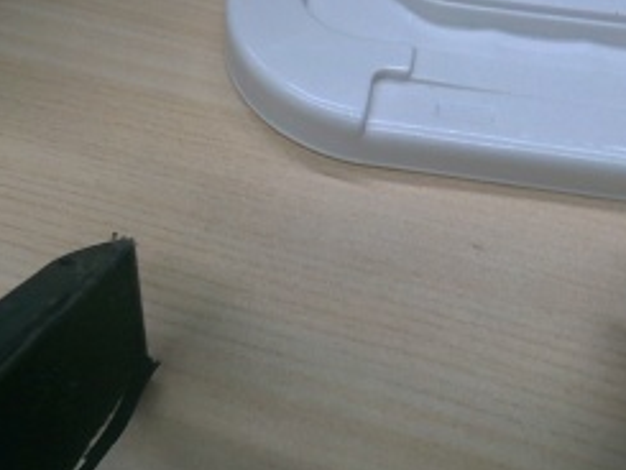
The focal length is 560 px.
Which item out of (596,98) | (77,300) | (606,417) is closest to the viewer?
(77,300)

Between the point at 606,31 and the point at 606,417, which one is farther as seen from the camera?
the point at 606,31

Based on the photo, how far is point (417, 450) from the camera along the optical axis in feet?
0.299

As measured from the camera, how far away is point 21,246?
115mm

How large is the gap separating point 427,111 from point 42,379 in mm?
81

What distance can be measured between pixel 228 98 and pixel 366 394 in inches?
2.88

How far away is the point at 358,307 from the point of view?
103 mm

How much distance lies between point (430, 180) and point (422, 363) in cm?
3.9

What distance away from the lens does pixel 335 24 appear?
12.6cm

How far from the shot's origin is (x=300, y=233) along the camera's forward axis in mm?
111

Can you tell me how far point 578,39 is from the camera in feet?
0.396

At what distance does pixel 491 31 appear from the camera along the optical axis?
12.4 cm

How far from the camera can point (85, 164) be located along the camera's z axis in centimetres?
12.3

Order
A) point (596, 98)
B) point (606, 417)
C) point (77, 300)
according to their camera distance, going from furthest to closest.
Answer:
1. point (596, 98)
2. point (606, 417)
3. point (77, 300)

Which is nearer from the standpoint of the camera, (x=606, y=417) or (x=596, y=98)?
(x=606, y=417)

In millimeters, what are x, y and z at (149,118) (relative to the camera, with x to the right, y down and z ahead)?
(-37, -26, 128)

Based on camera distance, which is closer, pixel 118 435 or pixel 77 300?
pixel 77 300

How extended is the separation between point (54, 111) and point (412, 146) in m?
0.082

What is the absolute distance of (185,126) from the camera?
12.6 cm

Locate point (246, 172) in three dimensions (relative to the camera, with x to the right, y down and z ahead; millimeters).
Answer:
(-14, -13, 119)

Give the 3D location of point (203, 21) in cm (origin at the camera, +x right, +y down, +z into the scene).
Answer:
(-2.7, -5.4, 14.1)

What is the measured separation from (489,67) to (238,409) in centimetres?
8.6

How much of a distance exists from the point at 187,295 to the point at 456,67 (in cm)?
7.2
